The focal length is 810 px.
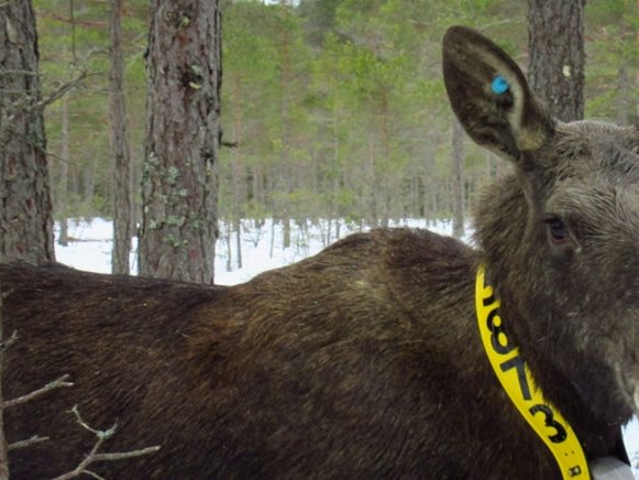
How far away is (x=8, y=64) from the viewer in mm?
5633

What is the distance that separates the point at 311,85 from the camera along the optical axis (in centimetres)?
3680

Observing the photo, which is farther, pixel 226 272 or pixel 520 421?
pixel 226 272

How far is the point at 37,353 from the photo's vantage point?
3.16 metres

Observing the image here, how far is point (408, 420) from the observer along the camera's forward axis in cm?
255

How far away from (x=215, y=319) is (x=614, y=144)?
5.12ft

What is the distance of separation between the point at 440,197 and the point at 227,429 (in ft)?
196

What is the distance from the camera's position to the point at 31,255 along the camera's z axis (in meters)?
5.90

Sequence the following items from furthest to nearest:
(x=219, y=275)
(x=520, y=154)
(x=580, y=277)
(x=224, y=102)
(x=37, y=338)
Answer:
1. (x=224, y=102)
2. (x=219, y=275)
3. (x=37, y=338)
4. (x=520, y=154)
5. (x=580, y=277)

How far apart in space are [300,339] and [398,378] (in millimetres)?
398

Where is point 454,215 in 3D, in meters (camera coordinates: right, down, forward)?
(4.30, -0.79, 25.43)

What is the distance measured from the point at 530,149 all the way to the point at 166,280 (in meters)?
1.62

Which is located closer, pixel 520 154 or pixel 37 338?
pixel 520 154

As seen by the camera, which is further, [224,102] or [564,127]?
[224,102]

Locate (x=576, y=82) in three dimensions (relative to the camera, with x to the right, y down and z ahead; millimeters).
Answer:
(2345, -1437, 7235)

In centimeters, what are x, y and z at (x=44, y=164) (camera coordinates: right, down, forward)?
(-198, -54, 595)

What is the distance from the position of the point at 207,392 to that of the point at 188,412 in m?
0.09

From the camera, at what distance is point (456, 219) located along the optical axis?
2447 cm

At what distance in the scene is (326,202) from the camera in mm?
39860

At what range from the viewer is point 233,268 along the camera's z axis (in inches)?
1166

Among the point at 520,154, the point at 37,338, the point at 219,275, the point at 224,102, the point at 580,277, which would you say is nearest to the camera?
the point at 580,277

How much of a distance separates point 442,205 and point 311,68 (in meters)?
29.4

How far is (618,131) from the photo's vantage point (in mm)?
2680
